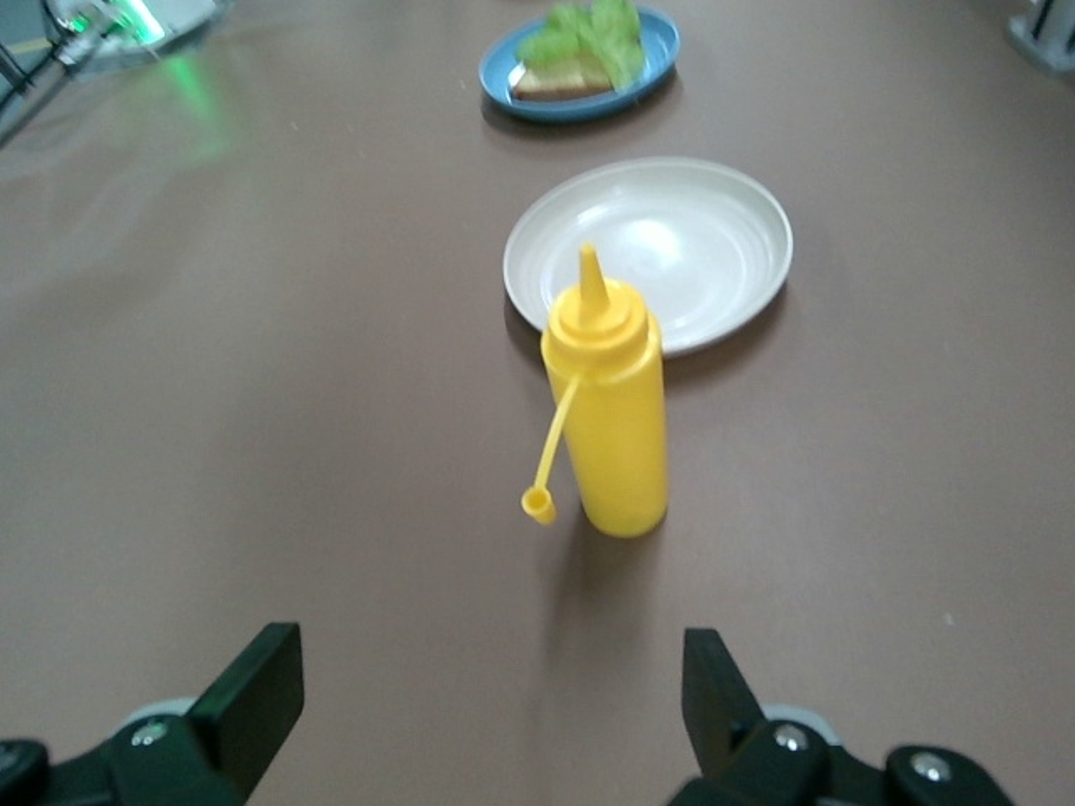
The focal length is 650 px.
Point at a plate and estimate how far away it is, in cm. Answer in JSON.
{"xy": [681, 227], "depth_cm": 48.1}
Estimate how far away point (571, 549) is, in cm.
35.4
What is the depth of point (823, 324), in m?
0.414
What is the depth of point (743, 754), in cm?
10.1
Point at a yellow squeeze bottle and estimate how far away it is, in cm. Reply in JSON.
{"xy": [602, 334], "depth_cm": 23.9}
